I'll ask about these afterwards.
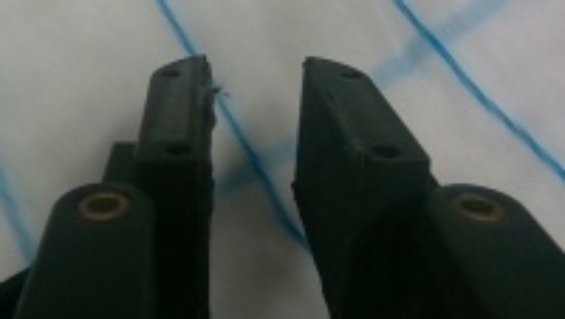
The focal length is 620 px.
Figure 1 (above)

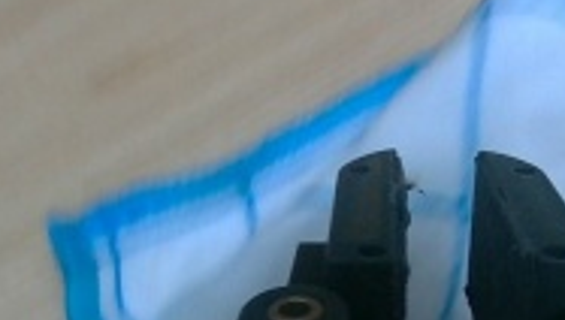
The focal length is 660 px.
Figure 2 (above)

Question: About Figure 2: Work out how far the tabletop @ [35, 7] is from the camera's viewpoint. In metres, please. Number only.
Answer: 0.212

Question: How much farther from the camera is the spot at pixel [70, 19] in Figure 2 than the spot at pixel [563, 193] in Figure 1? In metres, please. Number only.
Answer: 0.080

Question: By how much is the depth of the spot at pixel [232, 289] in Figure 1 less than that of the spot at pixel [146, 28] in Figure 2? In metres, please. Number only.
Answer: 0.082

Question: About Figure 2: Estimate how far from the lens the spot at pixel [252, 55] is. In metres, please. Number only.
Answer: 0.182

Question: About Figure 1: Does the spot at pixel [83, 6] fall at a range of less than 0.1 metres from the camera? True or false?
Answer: False.

